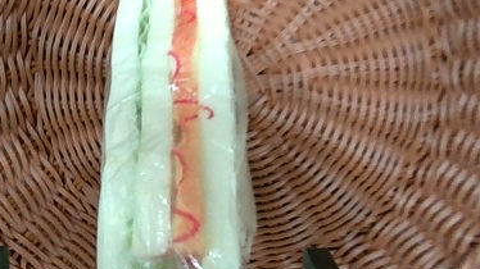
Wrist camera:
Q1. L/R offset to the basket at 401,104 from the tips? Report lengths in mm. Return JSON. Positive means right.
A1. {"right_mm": 117}

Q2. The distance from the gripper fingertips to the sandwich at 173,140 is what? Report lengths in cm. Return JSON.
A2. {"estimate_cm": 3.9}

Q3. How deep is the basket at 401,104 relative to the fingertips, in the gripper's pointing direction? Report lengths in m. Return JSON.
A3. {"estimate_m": 0.096}

